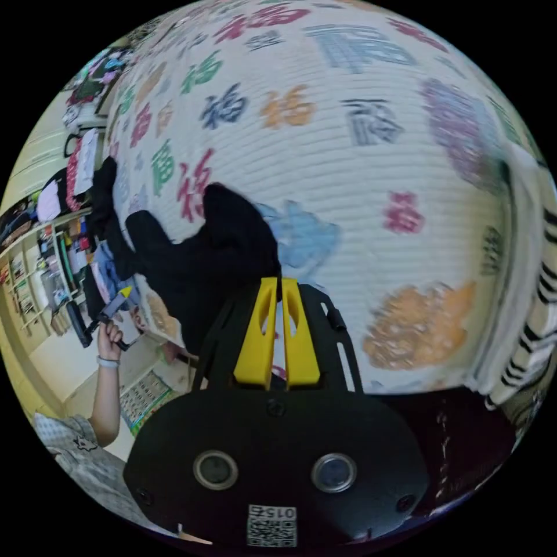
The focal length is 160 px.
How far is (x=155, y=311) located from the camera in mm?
517

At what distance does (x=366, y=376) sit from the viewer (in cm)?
26.1

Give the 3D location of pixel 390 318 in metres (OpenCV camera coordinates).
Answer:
(0.167, 0.053, 0.204)

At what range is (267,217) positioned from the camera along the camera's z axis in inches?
8.49

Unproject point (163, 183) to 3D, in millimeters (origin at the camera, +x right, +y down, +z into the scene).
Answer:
(-248, -215, 267)

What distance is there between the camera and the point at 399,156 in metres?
0.121

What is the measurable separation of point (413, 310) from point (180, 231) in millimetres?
434

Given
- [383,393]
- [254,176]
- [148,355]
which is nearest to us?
[254,176]

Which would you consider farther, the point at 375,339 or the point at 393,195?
the point at 375,339

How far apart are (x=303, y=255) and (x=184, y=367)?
7.353 feet

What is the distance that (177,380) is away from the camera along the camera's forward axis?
5.139 feet

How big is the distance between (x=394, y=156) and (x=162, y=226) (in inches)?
17.48

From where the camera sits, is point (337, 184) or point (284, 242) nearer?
point (337, 184)

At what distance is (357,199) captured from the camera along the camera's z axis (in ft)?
0.541

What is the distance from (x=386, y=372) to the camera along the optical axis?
24.2 centimetres

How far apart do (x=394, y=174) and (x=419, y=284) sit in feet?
0.470

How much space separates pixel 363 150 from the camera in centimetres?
13.6

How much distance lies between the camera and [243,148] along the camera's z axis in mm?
184

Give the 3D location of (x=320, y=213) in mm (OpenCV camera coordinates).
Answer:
(54, -86, 188)

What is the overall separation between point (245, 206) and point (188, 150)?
0.176 meters

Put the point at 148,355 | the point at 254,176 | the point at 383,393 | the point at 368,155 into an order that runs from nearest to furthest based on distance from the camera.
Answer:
1. the point at 368,155
2. the point at 254,176
3. the point at 383,393
4. the point at 148,355

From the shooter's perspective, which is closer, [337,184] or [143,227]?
[337,184]

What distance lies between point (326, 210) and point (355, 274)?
91 millimetres
